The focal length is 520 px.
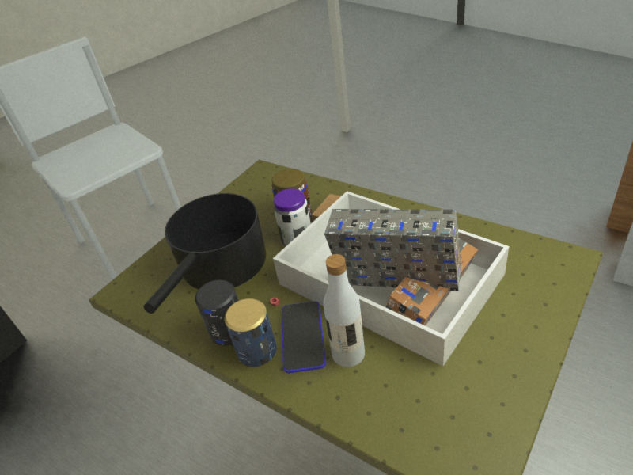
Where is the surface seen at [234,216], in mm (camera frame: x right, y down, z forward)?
(-192, -49, 1207)

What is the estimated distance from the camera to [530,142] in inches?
104.25

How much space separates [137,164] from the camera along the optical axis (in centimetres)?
207.6

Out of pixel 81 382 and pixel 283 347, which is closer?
pixel 283 347

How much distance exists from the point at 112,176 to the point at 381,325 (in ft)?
4.864

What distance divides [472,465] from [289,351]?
14.12 inches

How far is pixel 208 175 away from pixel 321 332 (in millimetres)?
1991

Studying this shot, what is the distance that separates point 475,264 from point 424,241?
25.4cm

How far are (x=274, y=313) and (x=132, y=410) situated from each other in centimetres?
98.2

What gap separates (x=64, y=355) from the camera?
1.958m

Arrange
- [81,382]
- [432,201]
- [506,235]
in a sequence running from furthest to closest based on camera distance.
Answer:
[432,201] → [81,382] → [506,235]

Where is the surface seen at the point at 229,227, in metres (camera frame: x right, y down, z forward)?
(-0.209, -0.024, 1.232)

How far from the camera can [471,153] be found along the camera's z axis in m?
2.635

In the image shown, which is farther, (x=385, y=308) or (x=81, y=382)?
(x=81, y=382)

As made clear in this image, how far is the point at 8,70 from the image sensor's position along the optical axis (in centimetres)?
198.6

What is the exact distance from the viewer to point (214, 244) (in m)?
1.214

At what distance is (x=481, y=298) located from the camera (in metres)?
0.948

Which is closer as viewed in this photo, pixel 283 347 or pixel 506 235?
pixel 283 347

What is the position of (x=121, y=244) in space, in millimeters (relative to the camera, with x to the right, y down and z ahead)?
(-920, 32, 2434)

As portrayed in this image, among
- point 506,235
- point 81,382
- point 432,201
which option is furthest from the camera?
point 432,201

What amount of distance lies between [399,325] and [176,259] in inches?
19.15

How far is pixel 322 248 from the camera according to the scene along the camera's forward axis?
1.155m

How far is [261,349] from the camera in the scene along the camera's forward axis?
0.909m
